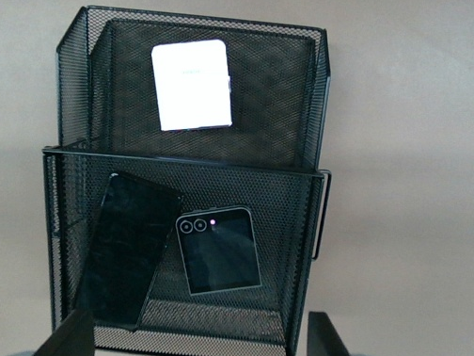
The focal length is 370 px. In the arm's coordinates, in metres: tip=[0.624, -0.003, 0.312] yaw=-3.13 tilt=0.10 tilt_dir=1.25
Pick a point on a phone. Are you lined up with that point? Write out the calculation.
Phone: at (216, 237)
Spot straight below the gripper: (220, 212)
Offset right in the picture ≈ -0.004 m
Offset up in the picture ≈ -0.025 m
Picture right, in the arm's axes = (cos(yaw), sin(yaw)) = (cos(-3.13), sin(-3.13)) = (-1.000, -0.012)
Picture up, in the arm's axes = (-sin(yaw), cos(yaw)) = (0.012, -1.000)
Move = offset right × picture right + offset up × picture up = -0.004 × (-1.000, -0.012) + (-0.025) × (0.012, -1.000) = (0.004, 0.025) m
New position = tip + move = (0.624, -0.003) + (0.004, 0.025) = (0.628, 0.022) m
Length of the move = √(0.004² + 0.025²) = 0.025 m
Lined up (within 0.02 m)? 0.025 ≥ 0.02, so no
